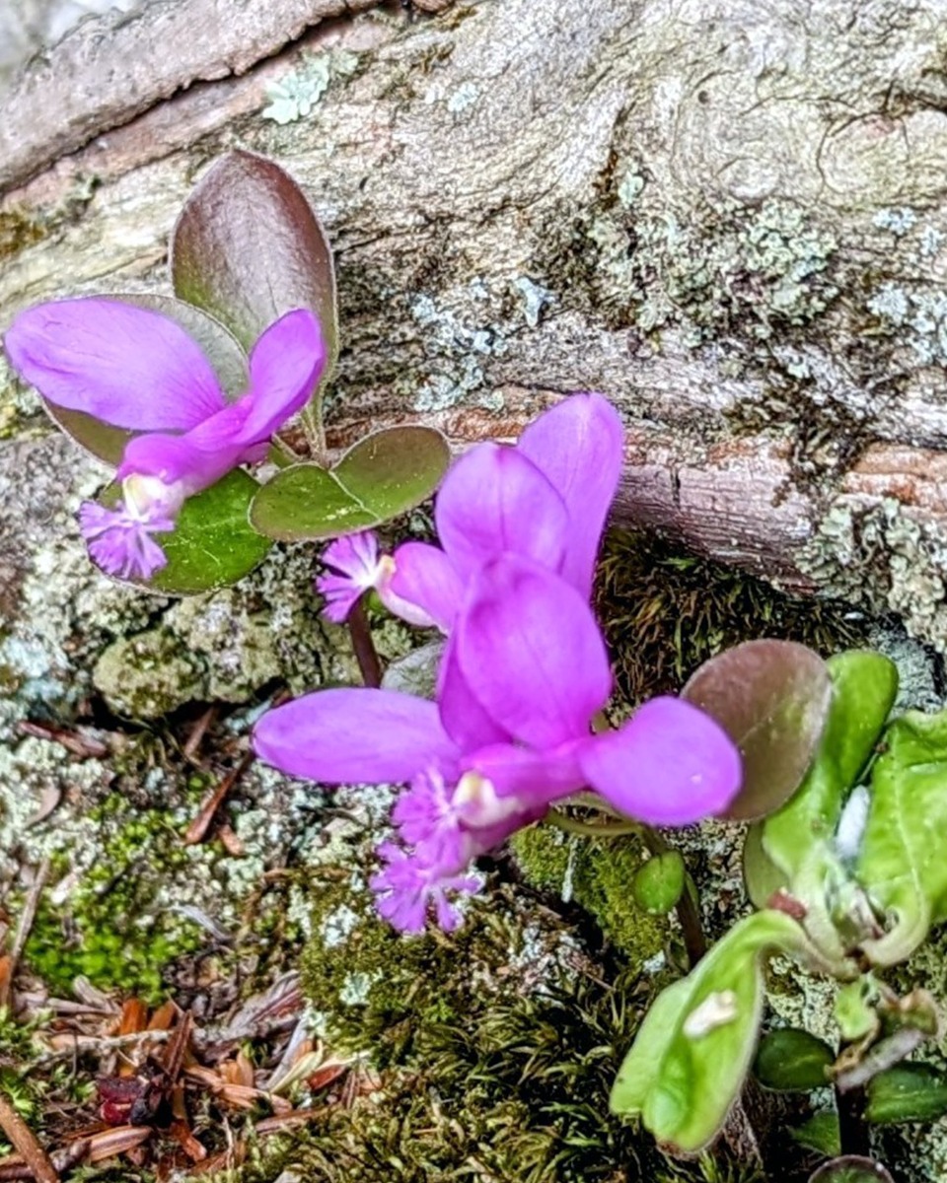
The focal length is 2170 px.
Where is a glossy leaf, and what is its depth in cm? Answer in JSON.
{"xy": [700, 1036], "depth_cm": 15.1}
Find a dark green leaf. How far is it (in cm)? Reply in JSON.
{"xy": [254, 249], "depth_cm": 18.3}
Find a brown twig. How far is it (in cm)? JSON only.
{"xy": [215, 800], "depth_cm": 20.5}
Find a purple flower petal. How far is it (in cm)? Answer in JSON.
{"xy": [355, 737], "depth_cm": 15.3}
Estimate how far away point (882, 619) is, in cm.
18.3
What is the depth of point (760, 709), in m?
0.155
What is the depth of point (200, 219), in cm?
18.3
